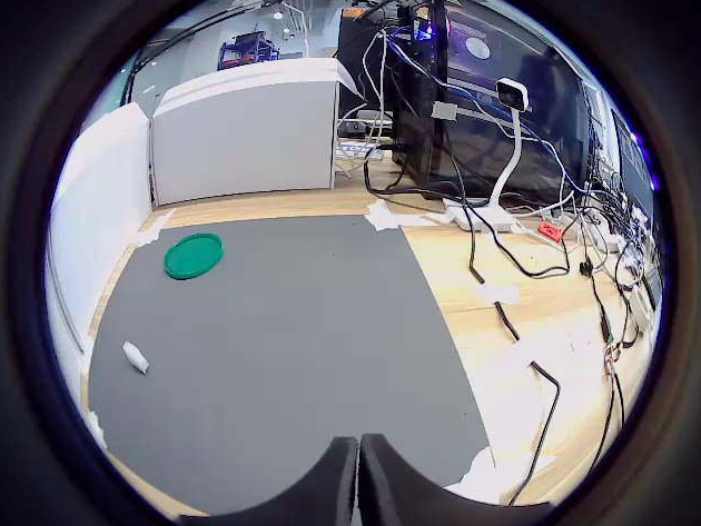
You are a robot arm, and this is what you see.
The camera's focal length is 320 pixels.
In camera coordinates, the spot at pixel x=304, y=188 has a depth of 49.8cm.
The small white terminal at pixel x=135, y=357 and the round green lid at pixel x=194, y=256 differ in depth, and the closer of them is the small white terminal.
The range from the camera to the spot at pixel x=464, y=79 is 36.9cm.
Taking depth into account, the round green lid at pixel x=194, y=256 and the small white terminal at pixel x=135, y=357 are 17.5cm apart.
The spot at pixel x=307, y=389 appears at a camera distance of 21.1cm.
